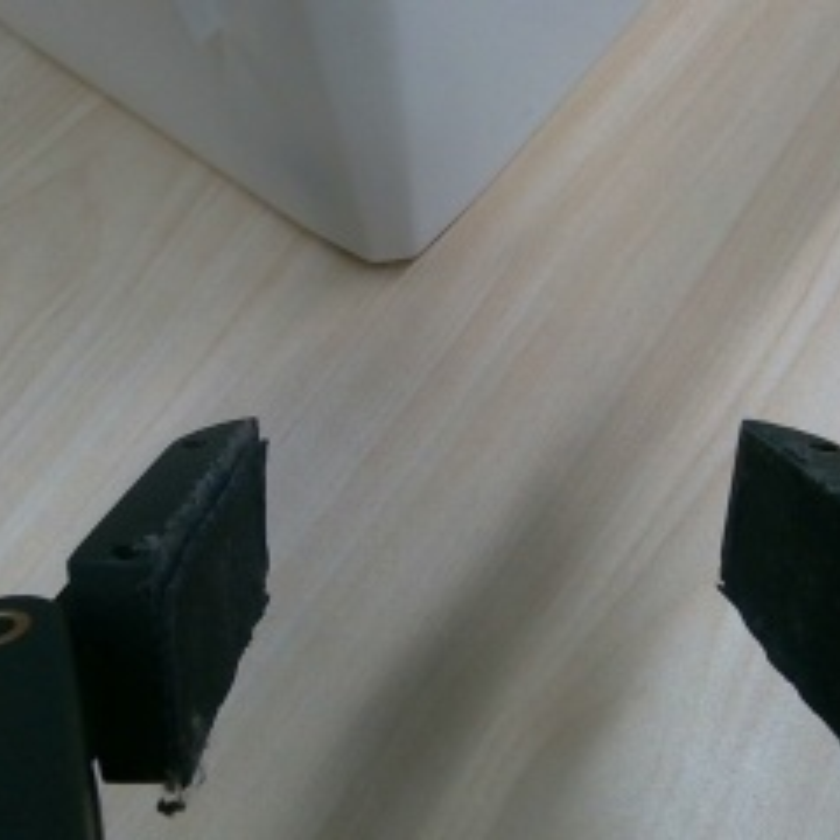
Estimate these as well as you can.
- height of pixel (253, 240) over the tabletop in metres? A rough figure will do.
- roughly 0.00 m
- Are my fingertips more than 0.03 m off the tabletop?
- yep
